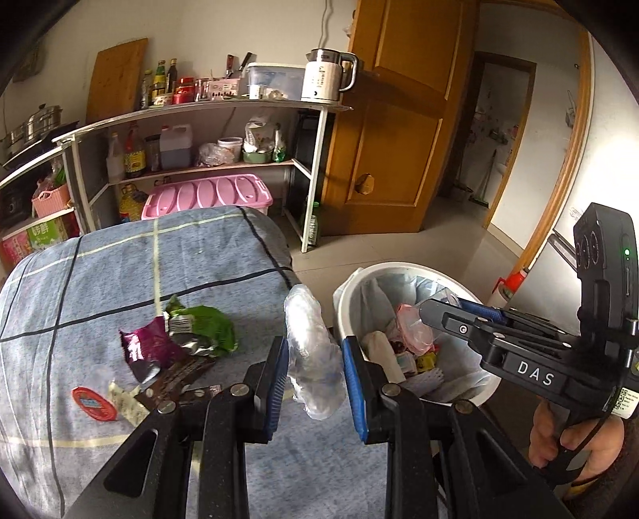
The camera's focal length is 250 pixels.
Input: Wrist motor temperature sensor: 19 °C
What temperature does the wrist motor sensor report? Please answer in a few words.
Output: 19 degrees Celsius
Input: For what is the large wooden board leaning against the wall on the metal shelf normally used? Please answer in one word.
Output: Cutting
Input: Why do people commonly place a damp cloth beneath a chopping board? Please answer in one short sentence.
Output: It keeps the board from slipping during use.
Input: Which one is less deep in the scene, the metal shelf rack near 320,146 or point 235,323?
Output: point 235,323
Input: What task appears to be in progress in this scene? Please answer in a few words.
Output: Clearing rubbish into a bin
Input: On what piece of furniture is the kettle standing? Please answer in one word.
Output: Shelf
